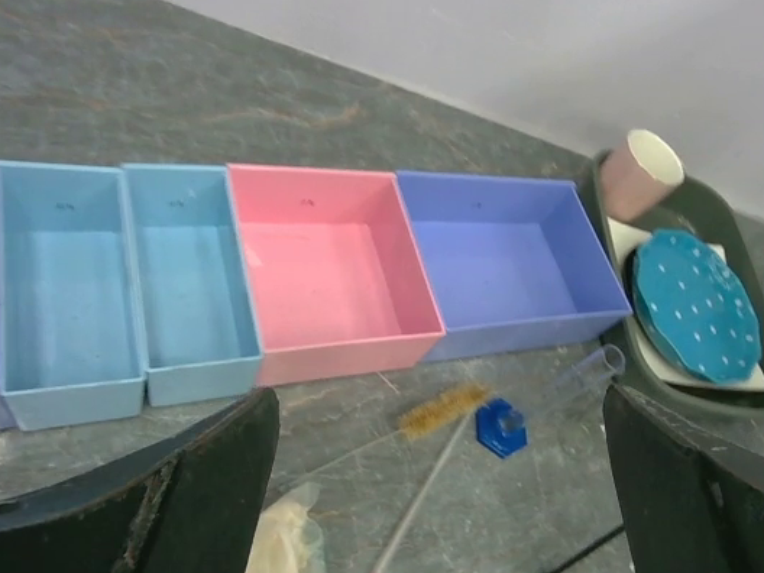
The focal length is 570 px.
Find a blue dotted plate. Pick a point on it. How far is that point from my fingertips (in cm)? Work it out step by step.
Where the fingertips would meet: pixel (440, 401), depth ≈ 14.9 cm
Blue dotted plate: pixel (696, 317), depth ≈ 66.3 cm
Forward = object depth − fingertip depth = 66.3 − 14.9 = 51.4 cm
Right of the fingertips ≈ 29.5 cm
Down from the fingertips ≈ -3.4 cm
Total distance = √(forward² + right² + down²) = √(51.4² + 29.5² + (-3.4)²) = 59.4 cm
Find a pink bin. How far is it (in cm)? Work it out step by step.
Location: (337, 277)
Opposite edges: (325, 170), (353, 373)
Apparent span = √((353 − 325)² + (373 − 170)²) = 205 px
Actual span ≈ 17.9 cm
Distance = focal length × actual span ÷ apparent span = 570 × 17.9 ÷ 205 = 49.8 cm
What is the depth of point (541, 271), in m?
0.656
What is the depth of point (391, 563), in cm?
43.9
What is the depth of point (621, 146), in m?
0.666
